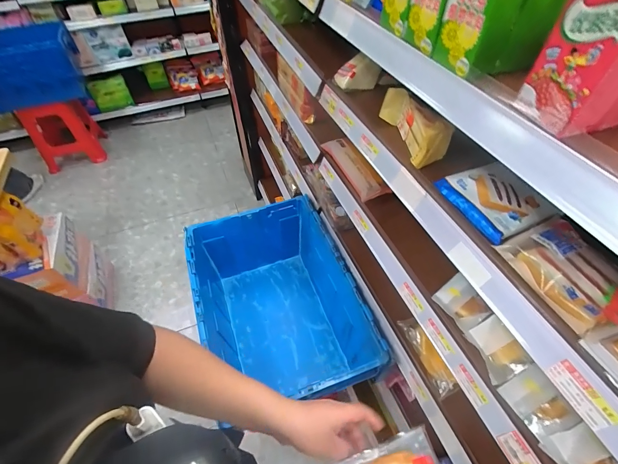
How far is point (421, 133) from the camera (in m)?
0.531
